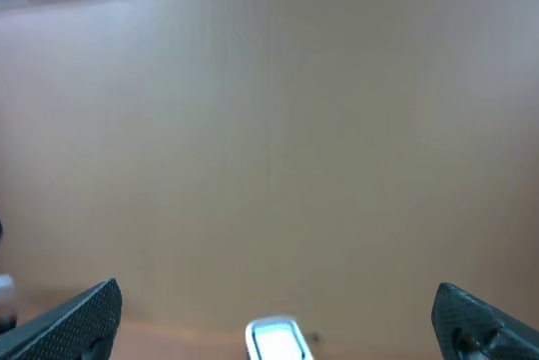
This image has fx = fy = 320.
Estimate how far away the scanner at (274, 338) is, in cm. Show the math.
Actual size ≈ 9.4 cm
Endpoints: (246, 338), (303, 338)
Size in pixels = 303 - 246 = 57 px
Distance = focal length · actual size / size in pixels = 320 · 9.4 / 57 = 52.8 cm
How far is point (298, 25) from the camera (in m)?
0.624
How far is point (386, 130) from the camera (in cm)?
59.3
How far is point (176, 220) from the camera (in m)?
0.709
